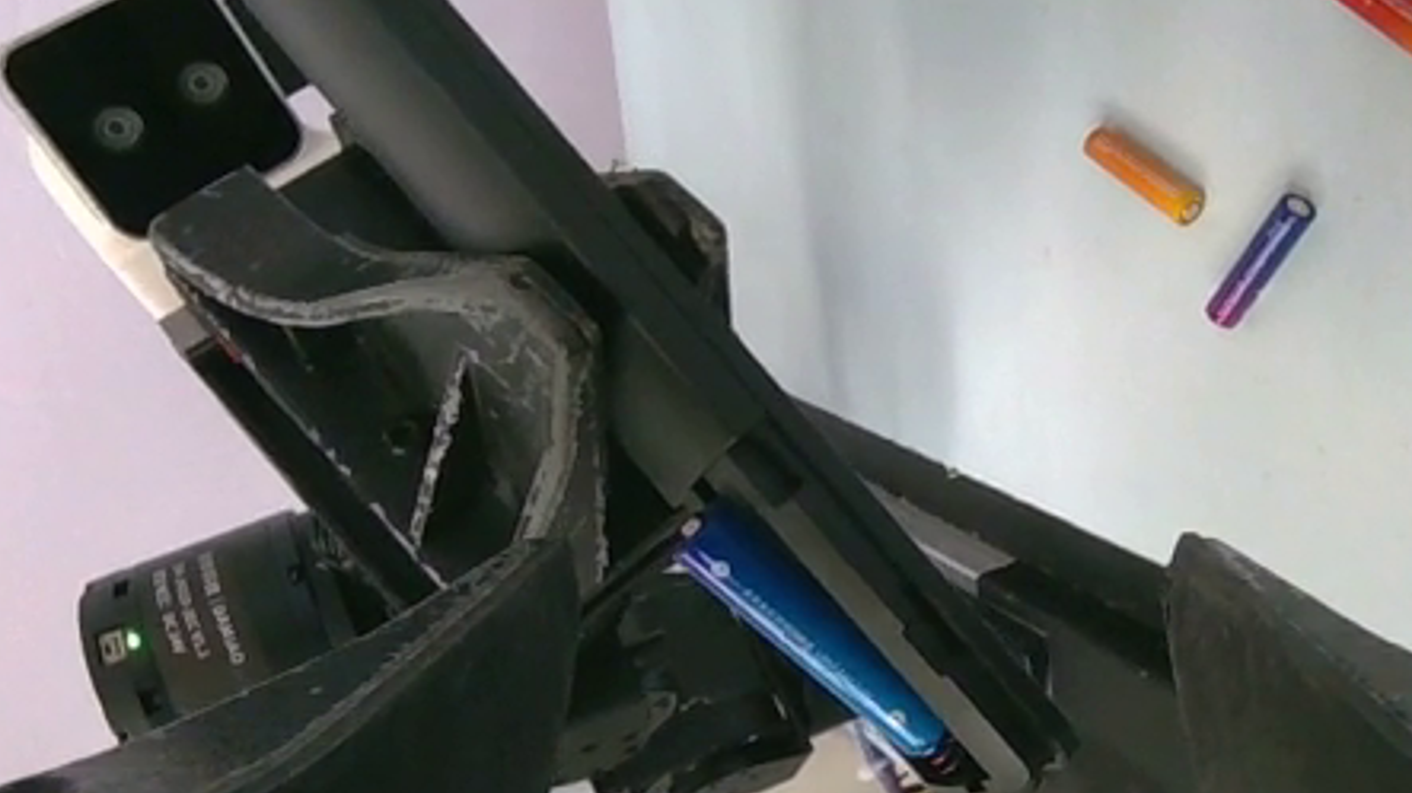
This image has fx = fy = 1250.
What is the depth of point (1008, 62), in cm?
40.7
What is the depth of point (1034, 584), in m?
0.474
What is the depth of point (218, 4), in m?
0.242
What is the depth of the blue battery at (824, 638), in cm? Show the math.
Actual size ≈ 4.3 cm
Edges: (694, 523), (944, 745)
Size in pixels = √((944 − 694)² + (745 − 523)²) = 334 px
Distance = focal length × actual size ÷ size in pixels = 1250 × 4.3 ÷ 334 = 16.1 cm
